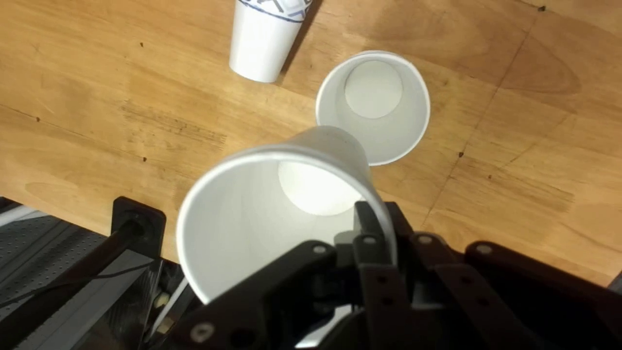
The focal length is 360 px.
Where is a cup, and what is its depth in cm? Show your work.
Position in the image: (268, 20)
Edge pixels: (232, 35), (293, 41)
Apparent size = sqrt((293 - 232)^2 + (41 - 35)^2) = 61 px
Real size ≈ 5.8 cm
Depth = focal length * real size / apparent size = 360 * 5.8 / 61 = 34.2 cm
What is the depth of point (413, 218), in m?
0.441
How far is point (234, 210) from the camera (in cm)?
18.9
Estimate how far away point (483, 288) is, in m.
0.095
